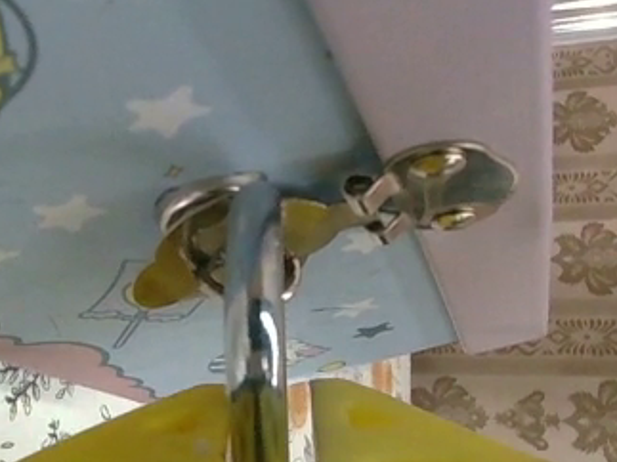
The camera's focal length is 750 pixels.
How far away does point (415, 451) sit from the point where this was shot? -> 0.076 m.
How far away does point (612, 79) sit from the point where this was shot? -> 0.750 m.
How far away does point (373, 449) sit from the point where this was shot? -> 0.076 m.
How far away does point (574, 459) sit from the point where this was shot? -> 0.642 m.
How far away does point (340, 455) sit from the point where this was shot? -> 0.074 m.
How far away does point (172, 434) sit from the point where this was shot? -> 0.080 m.
